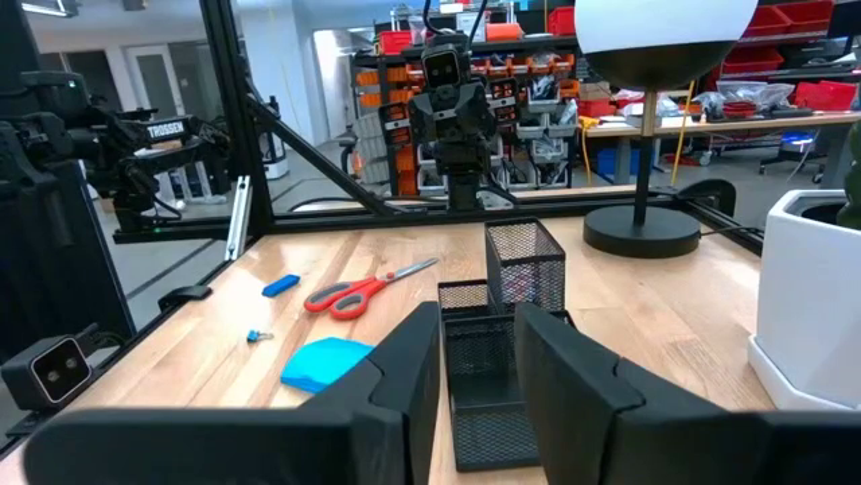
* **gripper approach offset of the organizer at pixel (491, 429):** 14.5 centimeters
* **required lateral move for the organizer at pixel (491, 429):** right
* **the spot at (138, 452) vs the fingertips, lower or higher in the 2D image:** lower
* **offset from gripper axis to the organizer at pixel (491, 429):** right: 3.1 centimeters, then down: 17.4 centimeters
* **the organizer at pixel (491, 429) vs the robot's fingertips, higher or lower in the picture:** lower
